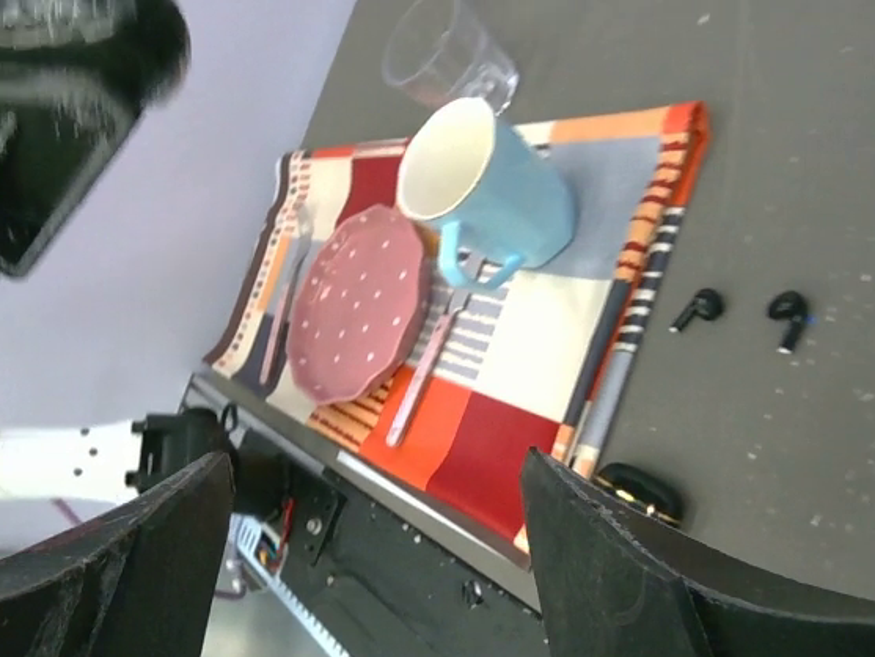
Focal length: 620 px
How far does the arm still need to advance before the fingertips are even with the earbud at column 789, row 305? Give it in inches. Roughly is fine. About 6 in along the axis.
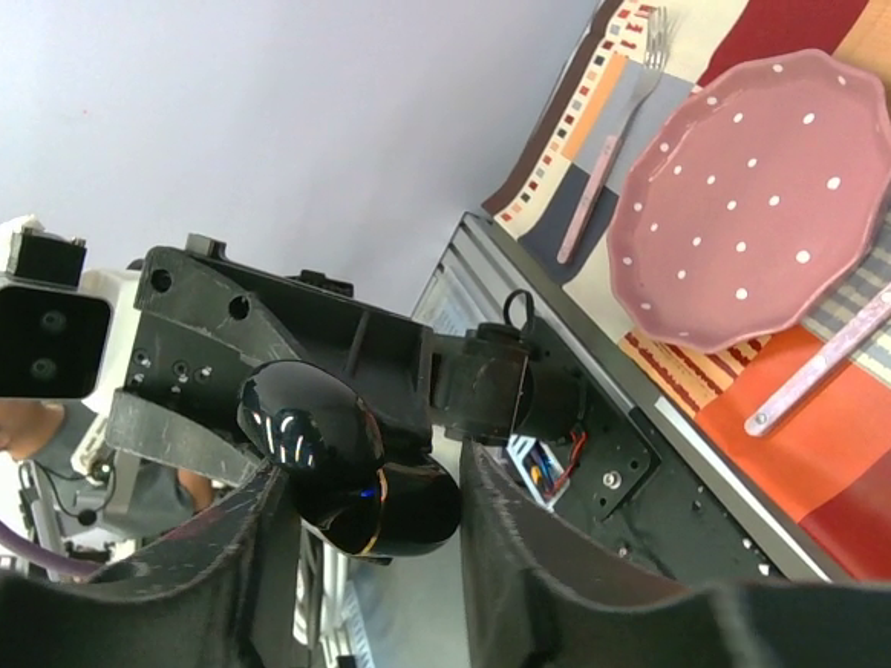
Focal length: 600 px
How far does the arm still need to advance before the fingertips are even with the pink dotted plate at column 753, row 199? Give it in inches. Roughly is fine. About 10 in along the axis.
